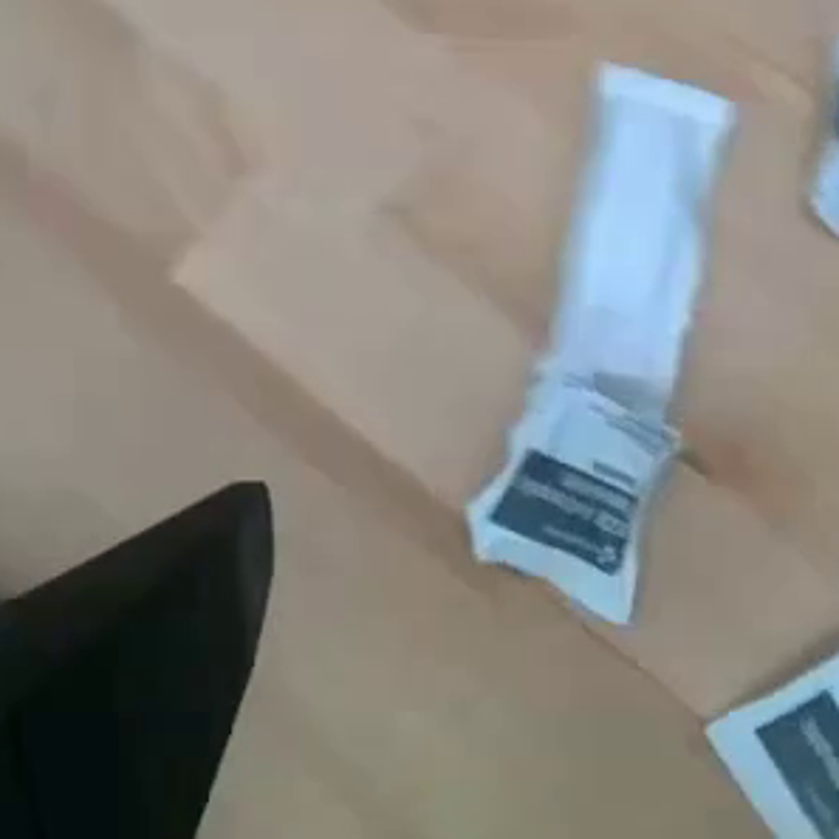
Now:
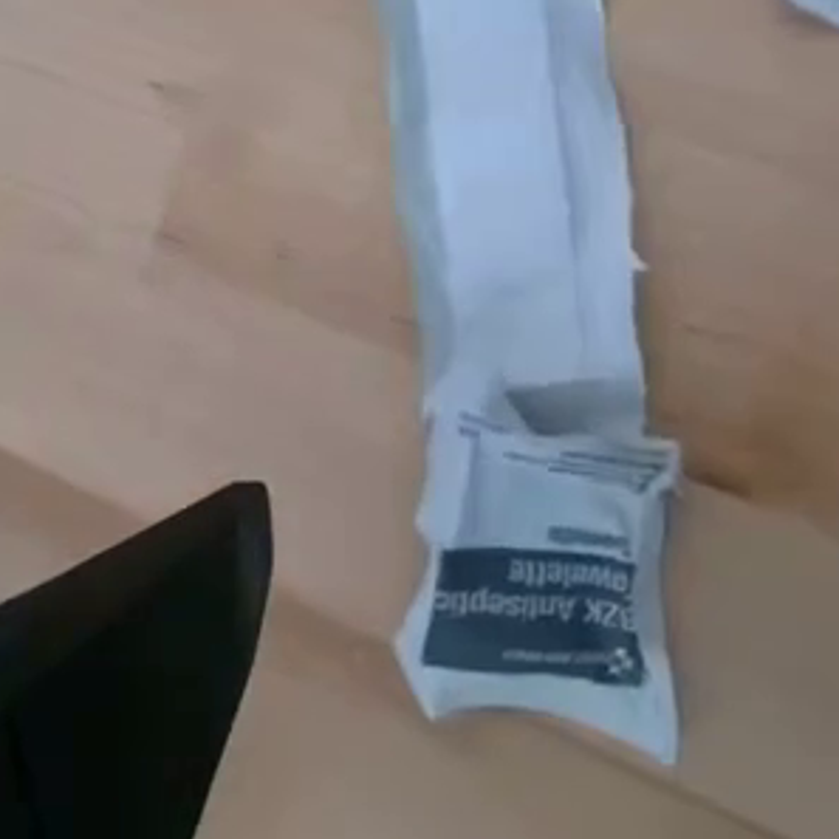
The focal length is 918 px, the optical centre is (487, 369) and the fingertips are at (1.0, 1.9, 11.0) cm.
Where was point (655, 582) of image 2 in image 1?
[644, 511]
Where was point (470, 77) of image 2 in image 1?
[627, 188]
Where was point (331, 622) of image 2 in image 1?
[421, 489]
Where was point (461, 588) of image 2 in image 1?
[535, 479]
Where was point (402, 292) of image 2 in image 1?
[545, 297]
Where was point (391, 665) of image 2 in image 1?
[460, 522]
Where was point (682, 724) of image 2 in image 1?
[632, 605]
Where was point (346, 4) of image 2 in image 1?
[560, 118]
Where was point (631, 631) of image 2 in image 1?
[623, 538]
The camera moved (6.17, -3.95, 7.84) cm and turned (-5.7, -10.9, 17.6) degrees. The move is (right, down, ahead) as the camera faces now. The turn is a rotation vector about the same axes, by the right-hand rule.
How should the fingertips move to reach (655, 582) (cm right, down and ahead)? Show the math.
Match in image 1: (644, 511)
Lens distortion: small
With the camera's turn undone = (644, 511) rotated by (5.7, 10.9, -17.6) degrees = (851, 341)
Disparity in y = 341 - 582 = -241 px
Pixels from centre = 341 - 369 = -28 px
Depth = (focal length · move down - pixels from centre · move ahead) / disparity = (918 · (-3.95) - (-28) · 7.84) / (-241) = (-3626.1 - (-219.52)) / (-241) = -3406.58 / (-241) = 14.1 cm
Right of the camera = (x - centre x) · depth / focal length = (655 - 487) · 14.1 / 918 = 2.6 cm
Down from the camera = (y - centre y) · depth / focal length = (582 - 369) · 14.1 / 918 = 3.3 cm
From the fingertips = (right, down, depth) - fingertips = (2.6, 3.3, 14.1) - (1.0, 1.9, 11.0) = (1.6, 1.4, 3.1) cm
Between the fingers? no
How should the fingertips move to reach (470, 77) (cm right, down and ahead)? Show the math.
Match in image 1: (627, 188)
Lens distortion: small
With the camera's turn undone = (627, 188) rotated by (5.7, 10.9, -17.6) degrees = (735, 17)
Disparity in x = 735 - 470 = 265 px
Pixels from centre = 735 - 487 = 248 px
Depth = (focal length · move right - pixels from centre · move ahead) / disparity = (918 · 6.17 - 248 · 7.84) / 265 = (5664.06 - 1944.32) / 265 = 3719.74 / 265 = 14.0 cm
Right of the camera = (x - centre x) · depth / focal length = (470 - 487) · 14.0 / 918 = -0.3 cm
Down from the camera = (y - centre y) · depth / focal length = (77 - 369) · 14.0 / 918 = -4.5 cm
From the fingertips = (right, down, depth) - fingertips = (-0.3, -4.5, 14.0) - (1.0, 1.9, 11.0) = (-1.3, -6.4, 3.0) cm
Between the fingers? no
